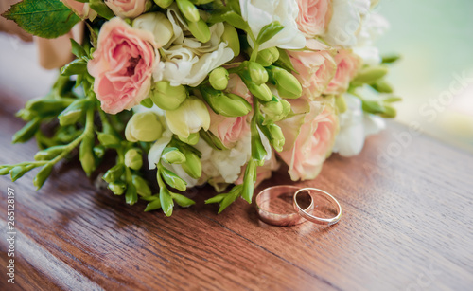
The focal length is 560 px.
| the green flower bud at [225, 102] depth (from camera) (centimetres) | 22.9 |
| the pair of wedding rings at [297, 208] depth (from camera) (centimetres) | 25.2 |
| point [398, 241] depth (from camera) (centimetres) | 24.1 |
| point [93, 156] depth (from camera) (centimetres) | 27.6 |
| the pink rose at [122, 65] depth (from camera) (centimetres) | 21.6 |
